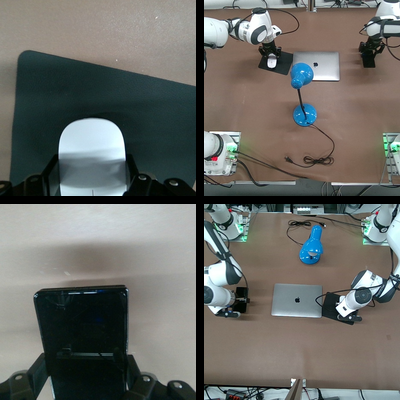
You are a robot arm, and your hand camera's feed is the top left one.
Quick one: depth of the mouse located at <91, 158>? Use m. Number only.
0.143

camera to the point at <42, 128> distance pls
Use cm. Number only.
17.2

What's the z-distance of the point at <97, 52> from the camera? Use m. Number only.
0.151

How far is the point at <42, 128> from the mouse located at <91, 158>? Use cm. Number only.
6.2

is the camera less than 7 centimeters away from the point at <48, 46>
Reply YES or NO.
NO

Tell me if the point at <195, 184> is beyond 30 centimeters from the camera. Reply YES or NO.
NO

